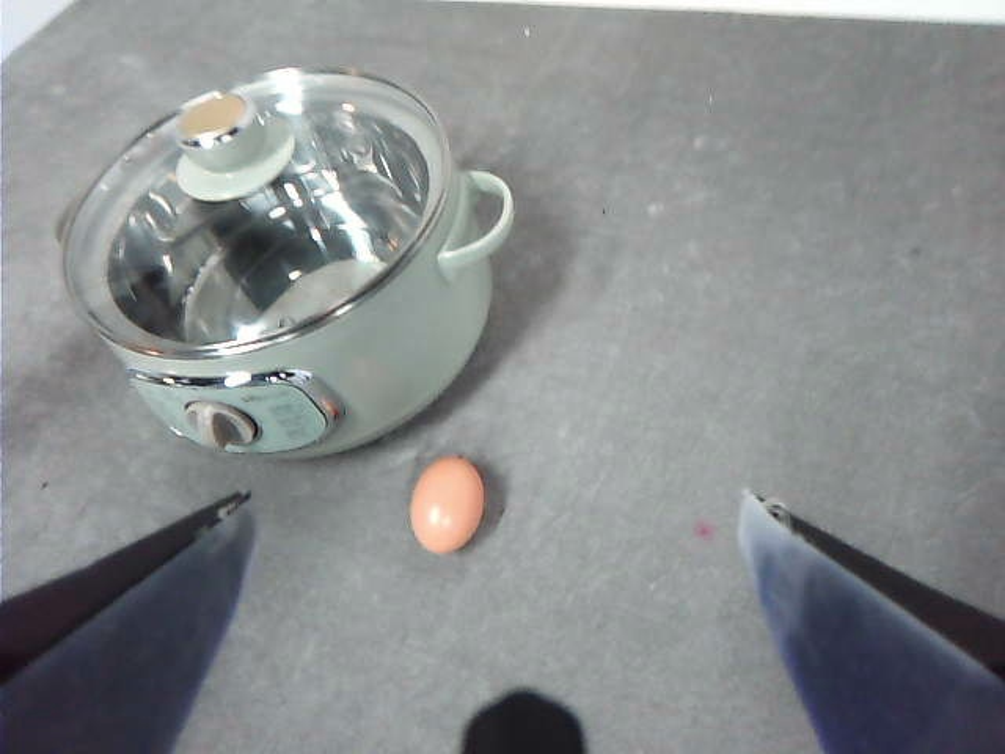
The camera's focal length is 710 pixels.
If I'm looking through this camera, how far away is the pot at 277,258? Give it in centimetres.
Close to 52.2 centimetres.
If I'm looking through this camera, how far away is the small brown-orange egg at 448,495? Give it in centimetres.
Close to 40.7 centimetres.
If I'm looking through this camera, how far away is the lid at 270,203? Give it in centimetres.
Close to 49.4 centimetres.
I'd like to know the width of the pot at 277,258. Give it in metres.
The pot at 277,258: about 0.239 metres.
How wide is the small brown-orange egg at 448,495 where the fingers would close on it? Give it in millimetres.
43 millimetres or so.
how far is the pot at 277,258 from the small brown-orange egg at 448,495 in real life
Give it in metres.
Around 0.237 metres, point to point.
